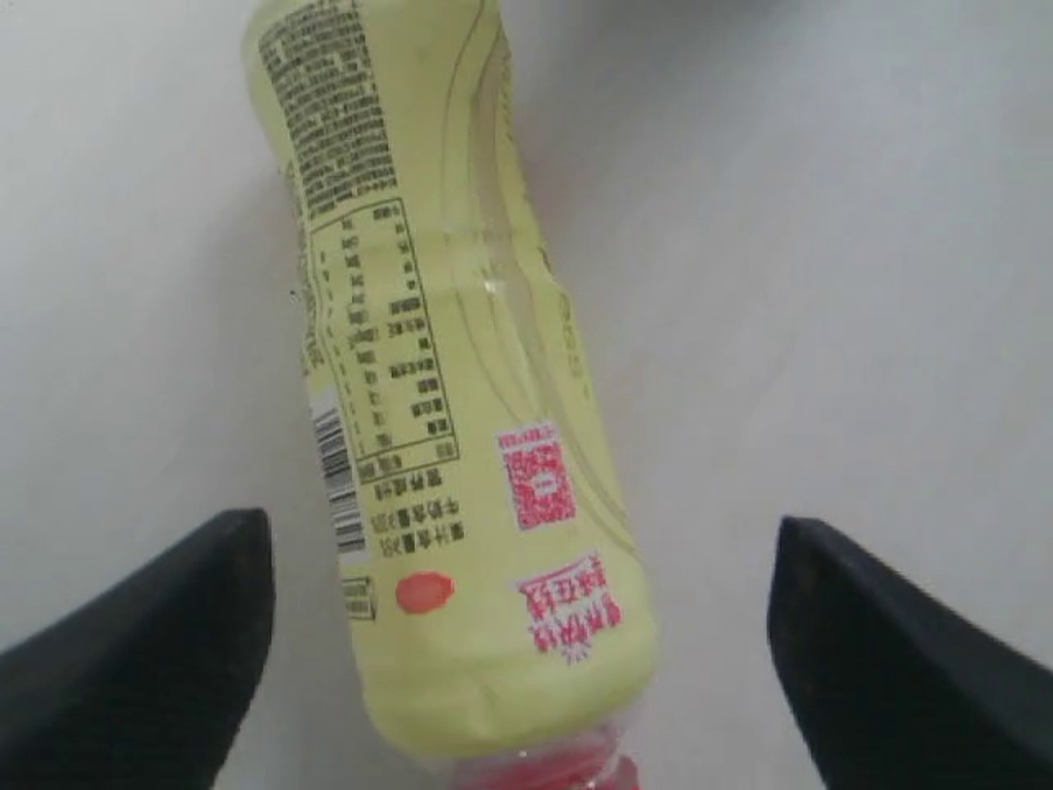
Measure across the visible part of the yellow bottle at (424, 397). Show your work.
Real size ~ 5.7 cm
Opposite edges: (311, 419), (588, 367)
Size in pixels = sqrt((588 - 311)**2 + (419 - 367)**2) = 282 px
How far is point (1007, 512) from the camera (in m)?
0.212
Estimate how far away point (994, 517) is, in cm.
21.2
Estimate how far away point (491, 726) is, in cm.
13.8
